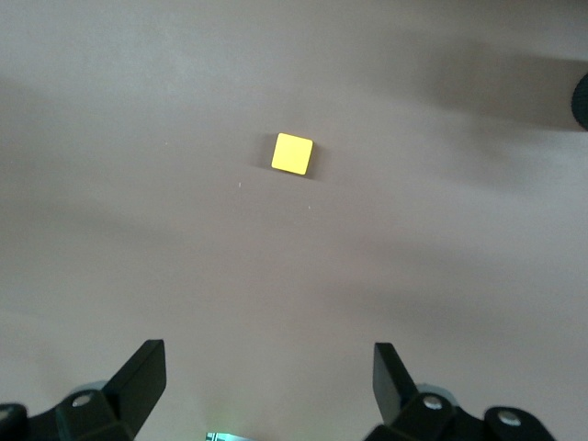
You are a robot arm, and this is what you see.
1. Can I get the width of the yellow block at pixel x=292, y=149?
4.9 cm
